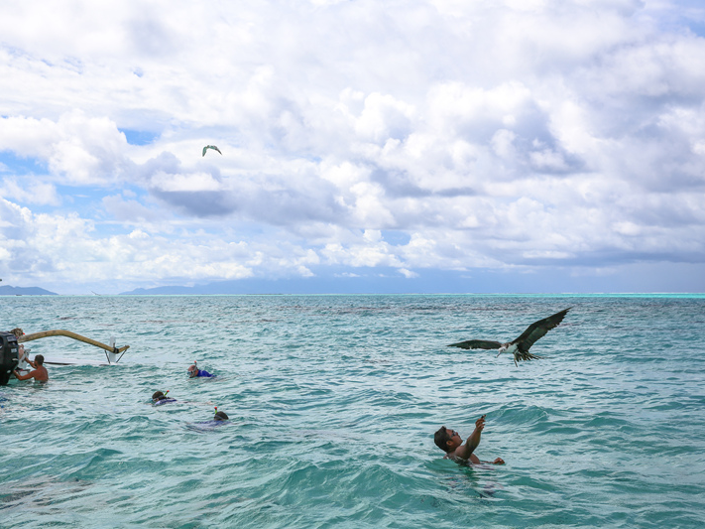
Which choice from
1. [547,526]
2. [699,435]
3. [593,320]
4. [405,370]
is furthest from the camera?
[593,320]

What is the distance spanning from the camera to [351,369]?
78.7 feet

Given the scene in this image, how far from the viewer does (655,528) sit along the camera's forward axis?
7678 millimetres

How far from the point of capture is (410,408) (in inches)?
623

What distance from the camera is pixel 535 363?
83.1 ft

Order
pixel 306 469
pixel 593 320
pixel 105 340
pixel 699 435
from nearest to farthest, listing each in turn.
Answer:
pixel 306 469 < pixel 699 435 < pixel 105 340 < pixel 593 320

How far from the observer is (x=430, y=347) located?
32.7 meters

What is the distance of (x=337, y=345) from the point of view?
34.6 metres

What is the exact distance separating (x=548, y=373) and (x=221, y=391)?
535 inches

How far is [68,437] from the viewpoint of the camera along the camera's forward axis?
13.1 m

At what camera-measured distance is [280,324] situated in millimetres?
57860

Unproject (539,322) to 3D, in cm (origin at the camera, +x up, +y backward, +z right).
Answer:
(-119, -1045, 384)

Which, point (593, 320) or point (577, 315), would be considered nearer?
point (593, 320)

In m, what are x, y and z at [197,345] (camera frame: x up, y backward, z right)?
(-5.56, -35.25, -10.52)

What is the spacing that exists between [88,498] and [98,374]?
1582 centimetres

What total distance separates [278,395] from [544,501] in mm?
11125

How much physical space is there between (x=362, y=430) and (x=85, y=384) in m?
13.4

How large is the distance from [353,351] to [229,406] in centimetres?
1520

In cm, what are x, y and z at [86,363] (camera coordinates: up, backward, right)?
(-508, -2653, -1355)

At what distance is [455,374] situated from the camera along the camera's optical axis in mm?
21988

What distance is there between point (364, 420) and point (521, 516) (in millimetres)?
6764

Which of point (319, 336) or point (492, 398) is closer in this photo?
point (492, 398)

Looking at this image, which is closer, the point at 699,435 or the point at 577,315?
the point at 699,435
